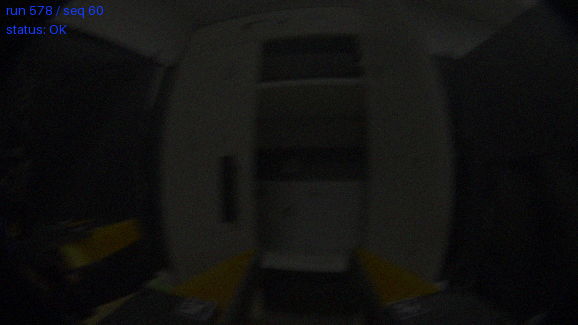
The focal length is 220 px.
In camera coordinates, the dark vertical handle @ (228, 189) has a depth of 32cm.
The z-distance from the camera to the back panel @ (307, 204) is 58cm.
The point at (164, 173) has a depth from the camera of 37cm.
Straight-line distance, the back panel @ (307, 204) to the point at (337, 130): 25cm.
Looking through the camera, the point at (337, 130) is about 58cm away.
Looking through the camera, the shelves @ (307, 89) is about 40cm away.
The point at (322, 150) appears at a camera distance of 58cm.
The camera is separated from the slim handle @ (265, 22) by 39cm.
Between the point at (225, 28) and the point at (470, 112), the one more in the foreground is the point at (225, 28).
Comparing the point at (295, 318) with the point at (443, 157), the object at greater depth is the point at (295, 318).
